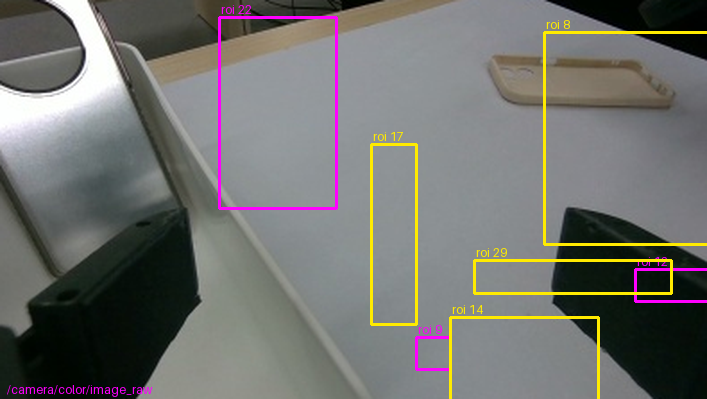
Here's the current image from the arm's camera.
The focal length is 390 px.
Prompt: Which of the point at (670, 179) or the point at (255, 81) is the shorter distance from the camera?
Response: The point at (670, 179).

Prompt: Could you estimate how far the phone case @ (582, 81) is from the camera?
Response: 413 mm.

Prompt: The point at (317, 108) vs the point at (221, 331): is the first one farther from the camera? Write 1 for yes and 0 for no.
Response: 1

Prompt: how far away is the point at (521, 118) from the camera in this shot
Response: 363 mm.

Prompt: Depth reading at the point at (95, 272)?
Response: 65 mm.

